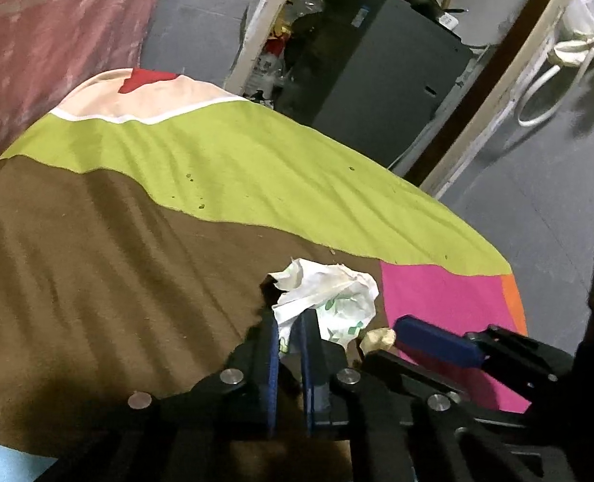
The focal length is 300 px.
camera range to the spot at (227, 313):
5 in.
the crumpled paper wrapper located at (332, 298) vs the spot at (308, 2) farther:
The spot at (308, 2).
the spot at (251, 452) camera range:
3 in.
the spot at (384, 266) vs the scrap located at (377, 337) farther:
The spot at (384, 266).
viewer distance to the spot at (301, 50):
51 in.
the spot at (227, 313) distance from the scrap located at (377, 337):
3 in.
